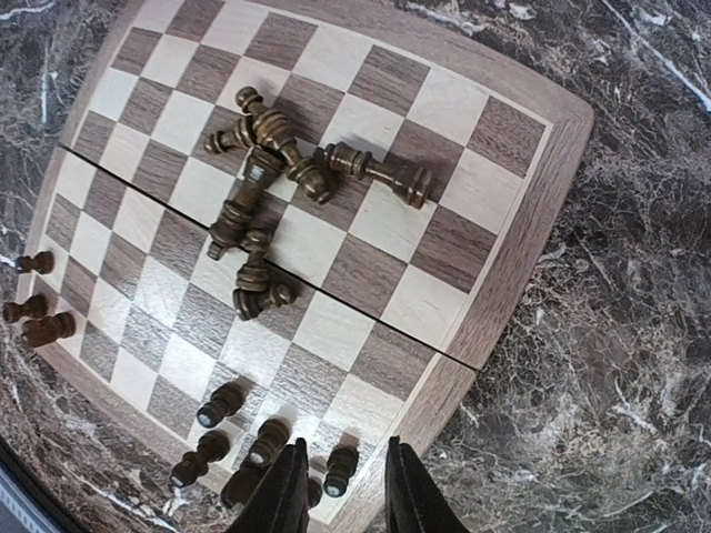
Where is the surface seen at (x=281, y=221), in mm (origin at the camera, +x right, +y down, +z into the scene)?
(-30, -21, 175)

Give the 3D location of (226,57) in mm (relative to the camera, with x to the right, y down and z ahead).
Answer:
(-63, -112, 175)

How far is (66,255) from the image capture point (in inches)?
7.78

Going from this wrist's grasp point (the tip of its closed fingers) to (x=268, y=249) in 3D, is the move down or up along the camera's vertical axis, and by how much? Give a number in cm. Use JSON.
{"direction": "up", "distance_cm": 6.0}

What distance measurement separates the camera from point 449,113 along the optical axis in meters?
0.161

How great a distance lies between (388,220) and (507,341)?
93 millimetres

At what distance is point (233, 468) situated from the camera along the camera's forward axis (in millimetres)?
190

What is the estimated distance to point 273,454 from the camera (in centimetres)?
16.6

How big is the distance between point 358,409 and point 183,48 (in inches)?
8.51

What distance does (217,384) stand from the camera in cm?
18.7

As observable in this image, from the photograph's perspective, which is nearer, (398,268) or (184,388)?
(398,268)

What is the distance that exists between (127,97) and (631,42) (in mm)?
312

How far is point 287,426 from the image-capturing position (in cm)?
18.2

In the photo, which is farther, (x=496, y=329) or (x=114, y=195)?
(x=114, y=195)

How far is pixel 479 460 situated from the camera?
0.194 meters

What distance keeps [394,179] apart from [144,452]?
0.249 m

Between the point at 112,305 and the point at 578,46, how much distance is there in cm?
31.4

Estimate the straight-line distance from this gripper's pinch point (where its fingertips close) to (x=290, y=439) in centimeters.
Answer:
10.0

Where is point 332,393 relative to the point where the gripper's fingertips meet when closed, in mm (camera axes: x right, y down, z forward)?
(-6, 9, 83)

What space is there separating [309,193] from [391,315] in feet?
0.215

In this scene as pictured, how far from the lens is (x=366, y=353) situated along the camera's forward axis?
17.3 centimetres

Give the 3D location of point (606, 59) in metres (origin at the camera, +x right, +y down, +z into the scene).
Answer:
(0.156, -0.125, 0.167)

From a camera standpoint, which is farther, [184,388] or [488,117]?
[184,388]

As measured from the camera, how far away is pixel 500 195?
0.160 metres

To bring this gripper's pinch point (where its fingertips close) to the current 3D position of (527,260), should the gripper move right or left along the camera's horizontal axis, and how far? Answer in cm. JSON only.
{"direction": "right", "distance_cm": 8.3}
